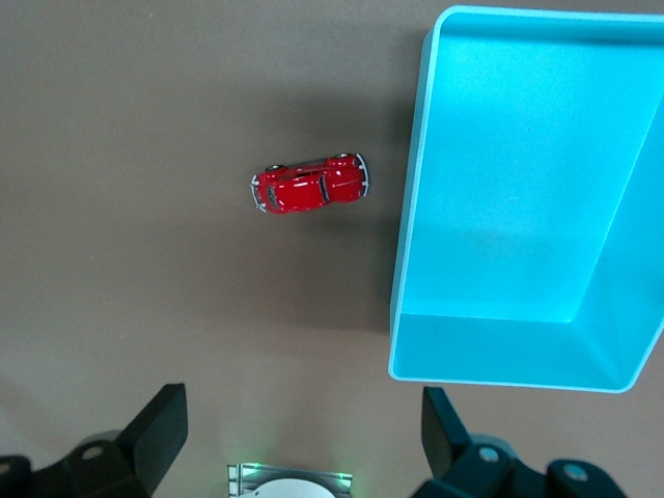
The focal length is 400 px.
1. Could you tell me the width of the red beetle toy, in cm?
4.8 centimeters.
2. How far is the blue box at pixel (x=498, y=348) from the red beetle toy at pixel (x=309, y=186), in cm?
26.6 centimeters.
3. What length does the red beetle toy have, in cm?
11.9 centimeters.
